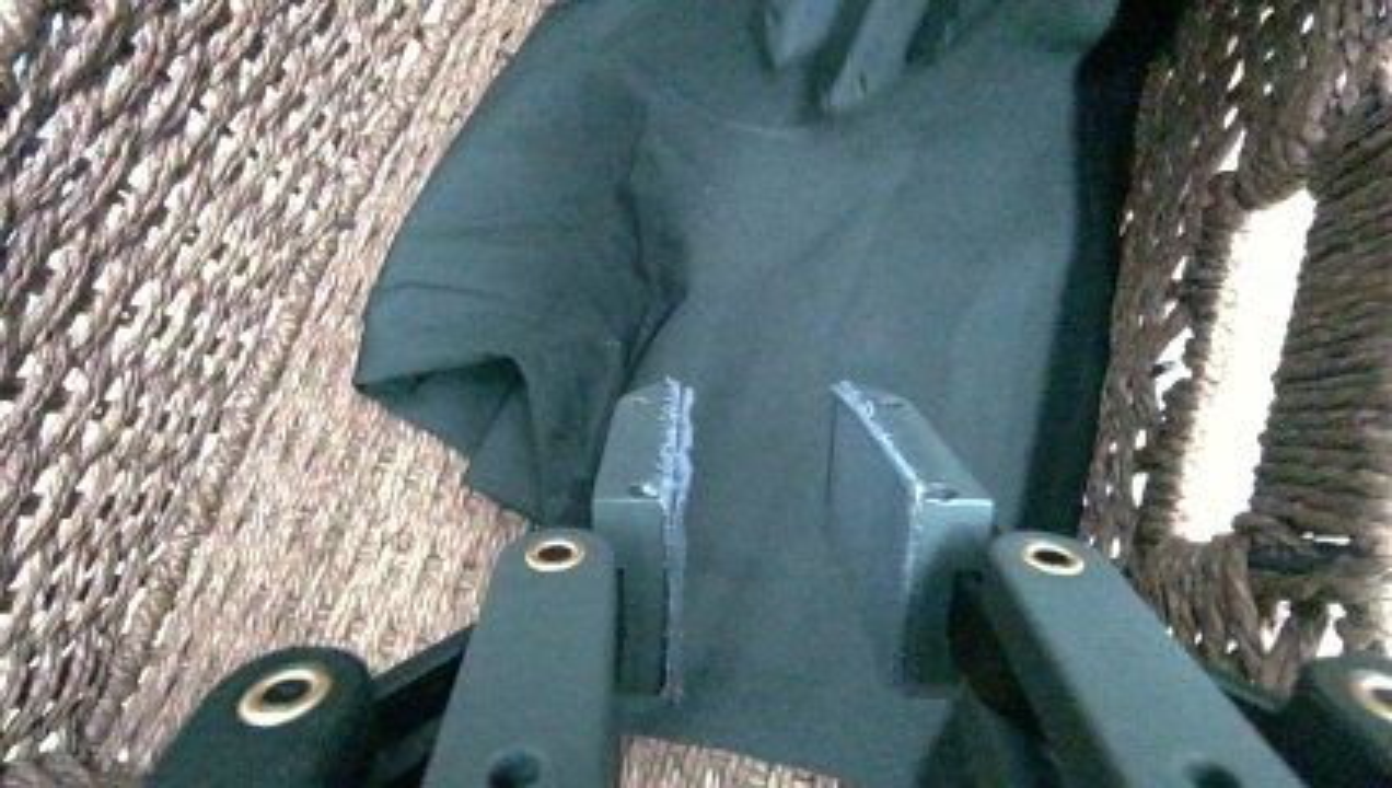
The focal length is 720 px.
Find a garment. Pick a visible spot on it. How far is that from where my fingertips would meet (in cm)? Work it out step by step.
Where the fingertips would meet: at (757, 441), depth ≈ 11.4 cm
Garment: at (694, 231), depth ≈ 17.0 cm
Forward = object depth - fingertip depth = 17.0 - 11.4 = 5.6 cm
Right of the fingertips ≈ -1.0 cm
Down from the fingertips ≈ -4.6 cm
Straight-line distance = √(forward² + right² + down²) = √(5.6² + (-1.0)² + (-4.6)²) = 7.3 cm
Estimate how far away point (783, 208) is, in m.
0.18
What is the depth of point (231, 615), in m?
0.22
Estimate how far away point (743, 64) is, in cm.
18.4
